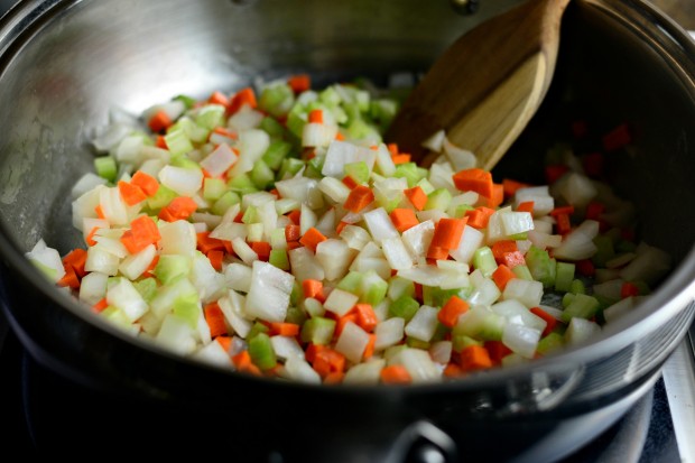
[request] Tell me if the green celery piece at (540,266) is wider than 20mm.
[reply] Nope.
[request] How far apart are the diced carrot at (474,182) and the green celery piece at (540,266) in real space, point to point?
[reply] 4.2cm.
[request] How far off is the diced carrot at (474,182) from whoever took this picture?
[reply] 42.1cm.
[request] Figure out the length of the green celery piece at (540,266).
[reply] 1.6cm.
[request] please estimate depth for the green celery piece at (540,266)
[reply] 40.2cm.
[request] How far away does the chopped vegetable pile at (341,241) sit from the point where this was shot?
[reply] 39.0cm.
